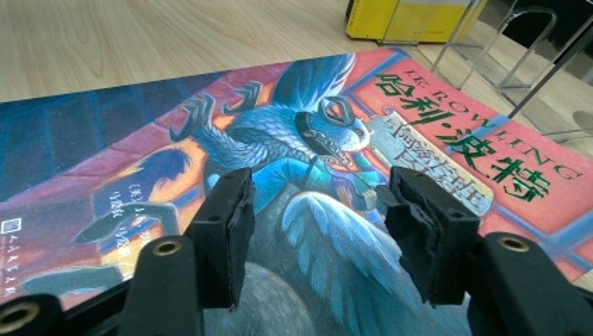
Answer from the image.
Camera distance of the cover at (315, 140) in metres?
Depth: 0.150 m.
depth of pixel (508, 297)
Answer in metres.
Around 0.052 m.
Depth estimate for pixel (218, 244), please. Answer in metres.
I'd say 0.067 m.
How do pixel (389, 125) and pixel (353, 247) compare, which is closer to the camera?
Pixel (353, 247), it seems.
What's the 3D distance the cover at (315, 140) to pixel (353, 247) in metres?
I get 0.057 m.
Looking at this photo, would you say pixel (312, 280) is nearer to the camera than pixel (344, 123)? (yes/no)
Yes
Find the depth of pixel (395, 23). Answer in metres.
About 0.314 m from the camera.
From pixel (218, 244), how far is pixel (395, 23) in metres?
Around 0.321 m.
